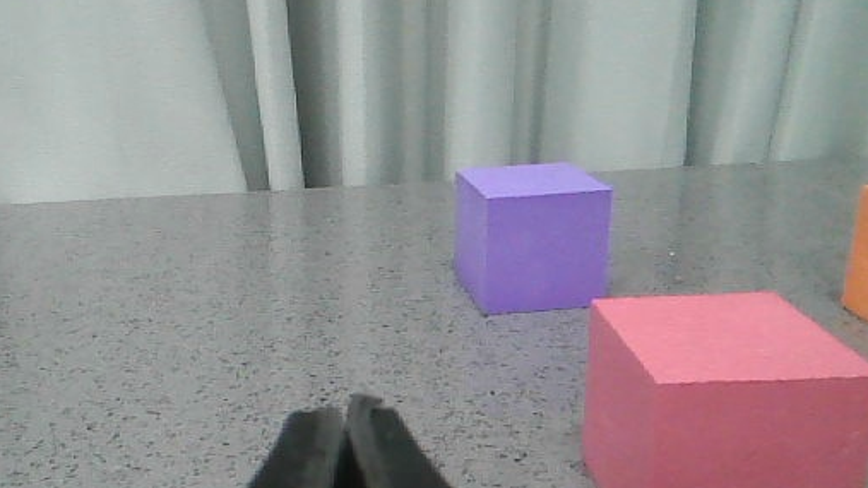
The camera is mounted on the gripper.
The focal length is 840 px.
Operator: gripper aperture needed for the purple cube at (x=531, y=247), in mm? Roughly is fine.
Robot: About 79 mm.
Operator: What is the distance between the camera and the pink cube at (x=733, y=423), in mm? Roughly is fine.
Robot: Looks like 223 mm.
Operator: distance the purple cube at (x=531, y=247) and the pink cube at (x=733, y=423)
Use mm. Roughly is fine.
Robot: Estimated: 186 mm.
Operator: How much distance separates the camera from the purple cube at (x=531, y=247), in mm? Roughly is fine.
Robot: The camera is 401 mm from the purple cube at (x=531, y=247).
